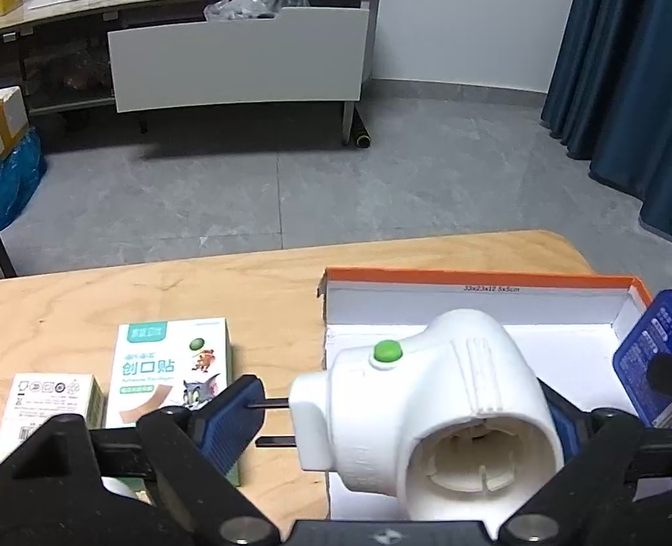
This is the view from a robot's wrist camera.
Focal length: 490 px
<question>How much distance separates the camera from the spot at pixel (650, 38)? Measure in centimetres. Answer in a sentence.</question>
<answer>Measured from the camera, the spot at pixel (650, 38) is 97.2 centimetres away.</answer>
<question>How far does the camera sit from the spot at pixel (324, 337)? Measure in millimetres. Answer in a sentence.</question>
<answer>From where the picture was taken, the spot at pixel (324, 337) is about 313 millimetres away.</answer>
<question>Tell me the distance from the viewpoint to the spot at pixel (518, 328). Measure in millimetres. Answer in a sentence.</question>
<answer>The spot at pixel (518, 328) lies at roughly 322 millimetres from the camera.</answer>
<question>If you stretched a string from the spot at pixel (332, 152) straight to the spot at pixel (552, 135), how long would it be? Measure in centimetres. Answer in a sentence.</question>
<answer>The actual distance between the spot at pixel (332, 152) and the spot at pixel (552, 135) is close to 78.6 centimetres.</answer>
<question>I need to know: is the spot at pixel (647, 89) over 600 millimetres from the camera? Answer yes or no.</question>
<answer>yes</answer>
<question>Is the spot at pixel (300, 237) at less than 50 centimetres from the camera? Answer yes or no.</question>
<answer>no</answer>
